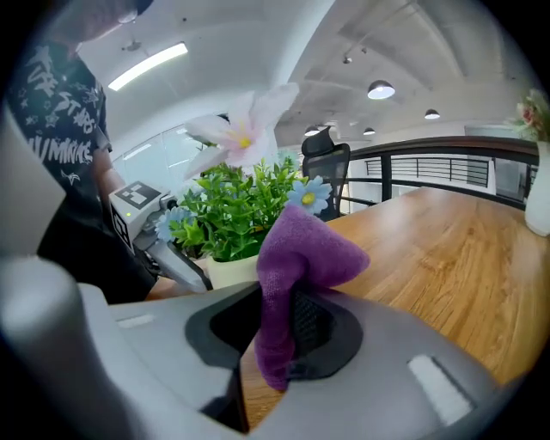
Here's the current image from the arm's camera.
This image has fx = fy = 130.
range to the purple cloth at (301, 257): 94 millimeters.
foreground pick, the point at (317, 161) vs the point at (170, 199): The point at (170, 199).
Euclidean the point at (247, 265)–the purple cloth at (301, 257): 44 millimeters.
